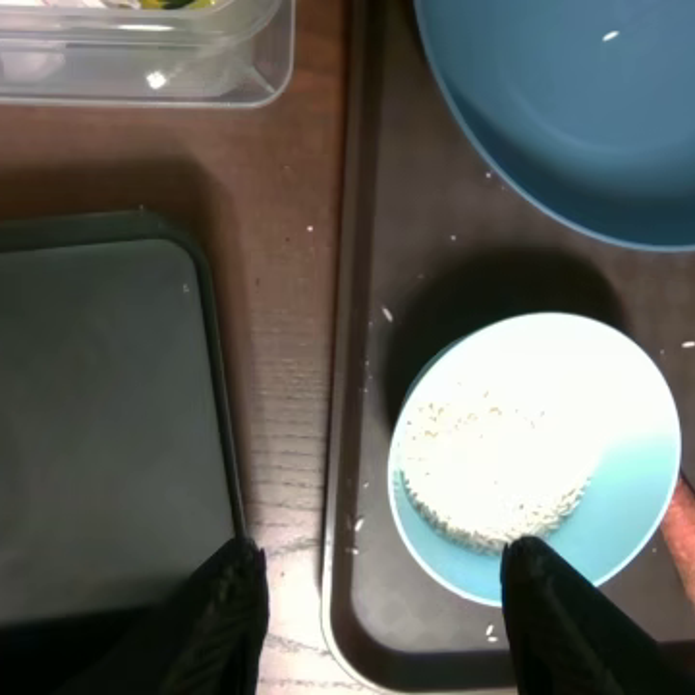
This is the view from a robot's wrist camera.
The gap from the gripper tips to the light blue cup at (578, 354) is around one hundred eighty-nine millimetres.
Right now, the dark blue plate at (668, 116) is two hundred fifty-seven millimetres from the gripper tips.
